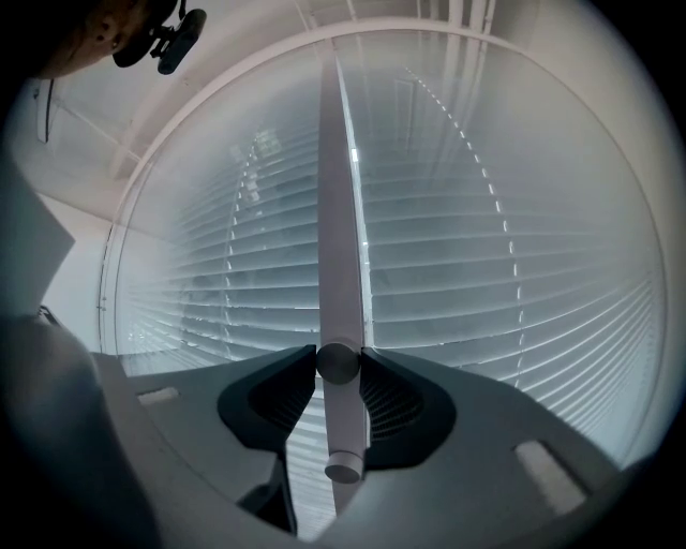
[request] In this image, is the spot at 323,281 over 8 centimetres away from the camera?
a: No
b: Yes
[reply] b
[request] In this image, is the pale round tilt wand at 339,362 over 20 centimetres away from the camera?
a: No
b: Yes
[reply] a
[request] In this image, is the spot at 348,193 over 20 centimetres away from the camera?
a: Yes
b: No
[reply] b
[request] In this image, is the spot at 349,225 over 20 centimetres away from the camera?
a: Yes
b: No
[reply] b
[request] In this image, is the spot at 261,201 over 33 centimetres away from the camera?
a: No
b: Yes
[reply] a
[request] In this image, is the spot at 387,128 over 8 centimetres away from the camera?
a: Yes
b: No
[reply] a
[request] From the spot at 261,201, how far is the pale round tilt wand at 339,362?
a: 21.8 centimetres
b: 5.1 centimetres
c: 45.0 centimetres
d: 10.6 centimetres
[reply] a
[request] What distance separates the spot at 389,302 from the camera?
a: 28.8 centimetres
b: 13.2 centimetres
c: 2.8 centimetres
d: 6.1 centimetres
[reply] b
